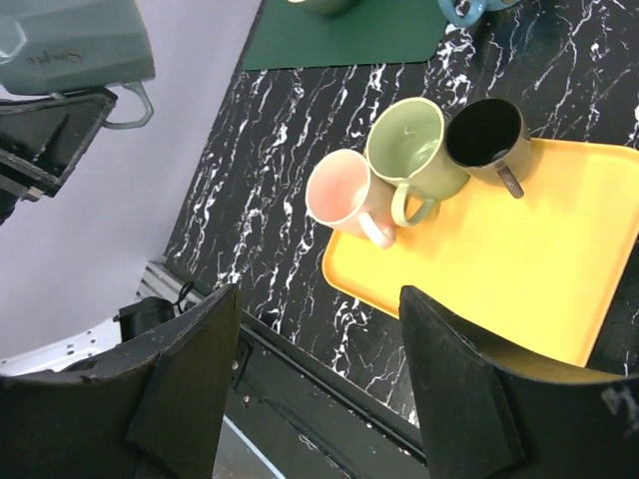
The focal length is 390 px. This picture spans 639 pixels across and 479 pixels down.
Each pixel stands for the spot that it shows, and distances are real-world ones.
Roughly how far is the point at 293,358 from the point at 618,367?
0.36m

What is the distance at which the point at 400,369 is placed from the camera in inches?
16.81

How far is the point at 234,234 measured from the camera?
0.68 metres

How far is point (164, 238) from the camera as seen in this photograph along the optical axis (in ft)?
2.78

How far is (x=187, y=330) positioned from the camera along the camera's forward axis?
97 mm

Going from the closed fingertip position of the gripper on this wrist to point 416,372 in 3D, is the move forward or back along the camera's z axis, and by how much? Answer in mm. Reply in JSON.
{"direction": "back", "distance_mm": 28}

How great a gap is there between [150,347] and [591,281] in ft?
1.19

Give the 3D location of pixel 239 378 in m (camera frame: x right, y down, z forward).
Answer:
(-0.125, 0.200, 0.578)

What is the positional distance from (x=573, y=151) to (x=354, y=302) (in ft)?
0.92

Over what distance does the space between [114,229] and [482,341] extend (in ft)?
2.70

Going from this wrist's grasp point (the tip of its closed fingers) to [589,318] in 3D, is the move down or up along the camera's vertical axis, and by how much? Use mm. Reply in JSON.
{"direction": "down", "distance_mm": 44}

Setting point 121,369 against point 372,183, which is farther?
point 372,183

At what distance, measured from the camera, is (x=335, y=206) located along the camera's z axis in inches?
18.48

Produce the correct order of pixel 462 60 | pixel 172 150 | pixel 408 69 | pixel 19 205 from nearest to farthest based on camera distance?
pixel 462 60
pixel 408 69
pixel 19 205
pixel 172 150

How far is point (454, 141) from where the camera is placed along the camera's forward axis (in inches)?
14.25

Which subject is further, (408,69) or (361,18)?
(361,18)

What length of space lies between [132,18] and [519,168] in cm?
34.5

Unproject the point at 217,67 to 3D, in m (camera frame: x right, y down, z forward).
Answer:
(-0.226, -0.376, 0.826)

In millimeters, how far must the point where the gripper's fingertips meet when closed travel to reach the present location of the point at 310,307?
387

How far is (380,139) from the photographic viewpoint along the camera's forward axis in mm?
419

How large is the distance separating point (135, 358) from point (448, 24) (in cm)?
55.2

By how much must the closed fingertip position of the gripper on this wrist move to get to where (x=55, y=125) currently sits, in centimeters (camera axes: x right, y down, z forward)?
(-20.9, -11.3, 15.4)

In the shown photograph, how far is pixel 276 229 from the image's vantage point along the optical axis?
61.2cm

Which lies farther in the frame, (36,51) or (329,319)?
(329,319)

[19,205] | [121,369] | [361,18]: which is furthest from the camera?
[19,205]

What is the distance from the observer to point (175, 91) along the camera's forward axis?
782mm

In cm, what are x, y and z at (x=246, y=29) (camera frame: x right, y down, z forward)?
(-16.8, -46.6, 84.3)
